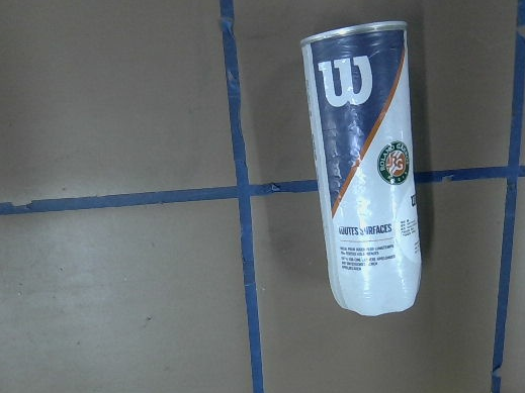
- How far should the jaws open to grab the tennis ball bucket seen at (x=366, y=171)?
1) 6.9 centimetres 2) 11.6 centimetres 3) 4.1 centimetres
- 1) 6.9 centimetres
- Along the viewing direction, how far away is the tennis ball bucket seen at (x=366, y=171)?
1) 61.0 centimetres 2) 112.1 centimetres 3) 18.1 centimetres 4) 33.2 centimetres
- 4) 33.2 centimetres
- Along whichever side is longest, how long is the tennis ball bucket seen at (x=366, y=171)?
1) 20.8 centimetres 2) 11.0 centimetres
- 1) 20.8 centimetres
